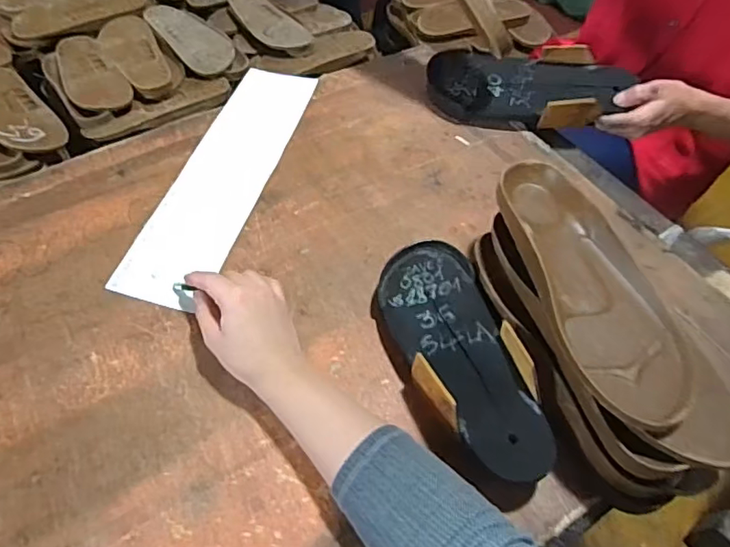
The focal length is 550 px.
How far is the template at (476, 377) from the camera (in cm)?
48.3
